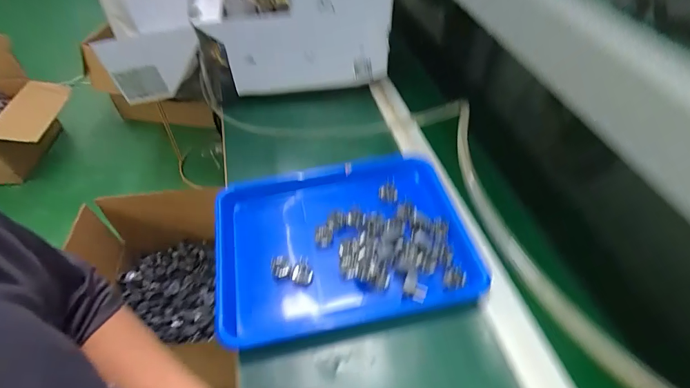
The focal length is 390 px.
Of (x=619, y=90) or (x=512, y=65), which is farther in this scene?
(x=512, y=65)

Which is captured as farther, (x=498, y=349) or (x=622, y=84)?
(x=498, y=349)

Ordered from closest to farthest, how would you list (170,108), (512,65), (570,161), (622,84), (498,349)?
(622,84) → (498,349) → (512,65) → (570,161) → (170,108)

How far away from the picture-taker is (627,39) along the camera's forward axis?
1.230 feet

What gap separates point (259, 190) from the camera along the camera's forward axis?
1.947 feet

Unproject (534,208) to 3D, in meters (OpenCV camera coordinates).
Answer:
(0.846, 0.066, 1.737)

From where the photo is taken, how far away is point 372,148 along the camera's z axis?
27.60 inches

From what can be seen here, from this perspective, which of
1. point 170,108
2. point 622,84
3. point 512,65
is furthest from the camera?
point 170,108

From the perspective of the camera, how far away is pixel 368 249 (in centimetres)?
52.9

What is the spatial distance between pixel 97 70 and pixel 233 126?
1.609m

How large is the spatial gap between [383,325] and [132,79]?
0.639 metres

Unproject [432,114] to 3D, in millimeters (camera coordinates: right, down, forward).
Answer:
(126, -115, 562)

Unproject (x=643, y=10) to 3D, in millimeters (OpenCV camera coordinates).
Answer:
(282, -173, 367)

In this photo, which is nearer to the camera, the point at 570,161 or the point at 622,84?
the point at 622,84

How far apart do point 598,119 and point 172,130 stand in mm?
1989

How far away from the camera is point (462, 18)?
1127mm

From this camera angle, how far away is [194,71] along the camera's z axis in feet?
4.239

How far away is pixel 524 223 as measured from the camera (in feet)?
5.926

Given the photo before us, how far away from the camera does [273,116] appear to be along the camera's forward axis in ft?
2.595

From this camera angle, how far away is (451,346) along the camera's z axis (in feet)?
1.580

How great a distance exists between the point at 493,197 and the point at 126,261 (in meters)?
1.570

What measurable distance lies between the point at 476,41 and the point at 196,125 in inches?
54.03

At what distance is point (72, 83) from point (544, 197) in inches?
93.44
